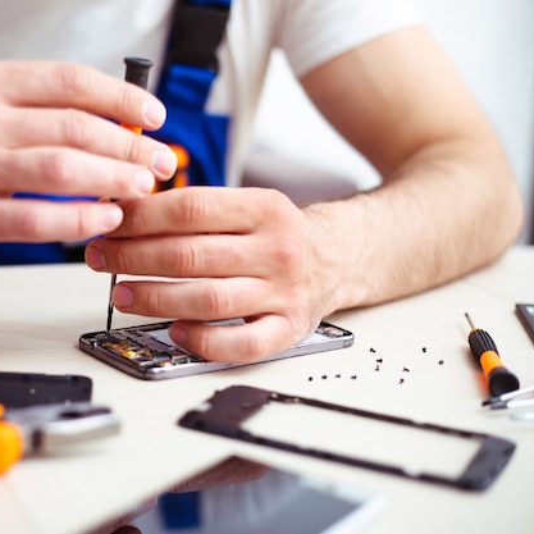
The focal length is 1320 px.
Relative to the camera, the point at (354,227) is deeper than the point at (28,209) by 0.174 meters.
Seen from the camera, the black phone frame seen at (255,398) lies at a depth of 0.607 meters.
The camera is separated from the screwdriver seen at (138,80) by 0.641 meters.
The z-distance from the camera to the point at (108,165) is 0.607 meters.
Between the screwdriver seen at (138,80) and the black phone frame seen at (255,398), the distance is 0.164 meters.
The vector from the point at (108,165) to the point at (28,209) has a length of 0.042 meters.
